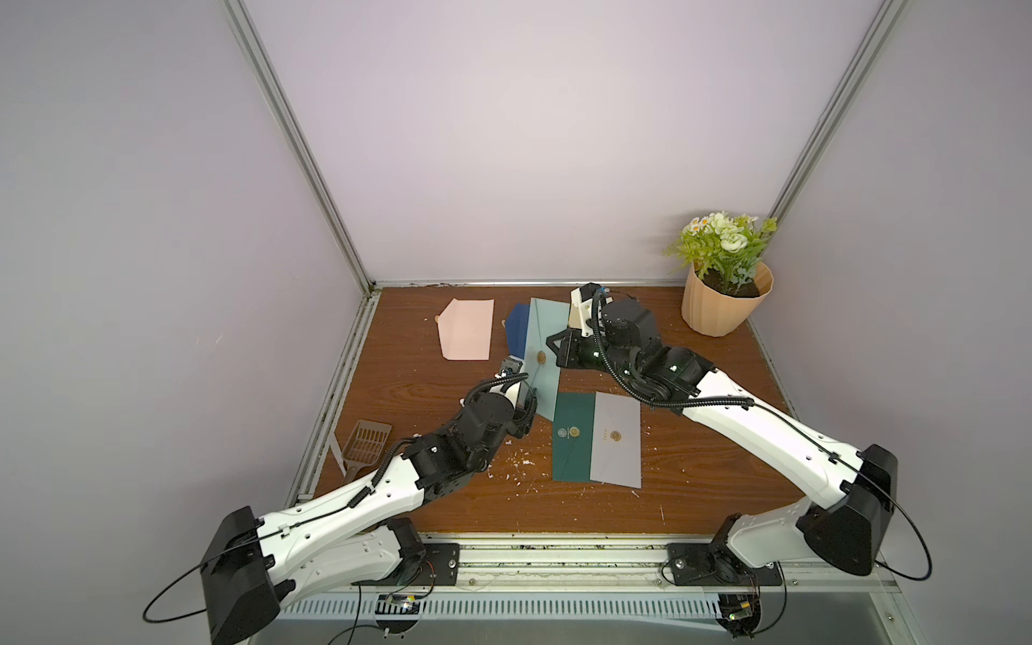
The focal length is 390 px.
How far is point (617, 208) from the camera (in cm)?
104.3
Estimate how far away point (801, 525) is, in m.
0.478
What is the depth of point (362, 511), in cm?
47.1
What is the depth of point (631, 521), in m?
0.806
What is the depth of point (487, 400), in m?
0.571
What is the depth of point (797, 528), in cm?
48.6
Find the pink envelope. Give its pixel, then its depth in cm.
(465, 326), 112.9 cm
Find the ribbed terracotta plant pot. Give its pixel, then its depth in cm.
(710, 312), 100.9 cm
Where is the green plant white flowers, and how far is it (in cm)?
(725, 246), 89.9 cm
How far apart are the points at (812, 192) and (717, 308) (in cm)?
35.1
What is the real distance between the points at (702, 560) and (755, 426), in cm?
45.2
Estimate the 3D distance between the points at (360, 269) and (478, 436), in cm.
85.3
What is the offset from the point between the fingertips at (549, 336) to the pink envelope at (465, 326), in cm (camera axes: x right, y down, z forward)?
-22.3, -1.0, 39.9
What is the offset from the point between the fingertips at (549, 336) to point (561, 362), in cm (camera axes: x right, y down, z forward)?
1.5, 3.8, -9.3
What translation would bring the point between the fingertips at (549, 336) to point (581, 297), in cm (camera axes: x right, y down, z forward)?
5.1, -6.9, -6.0
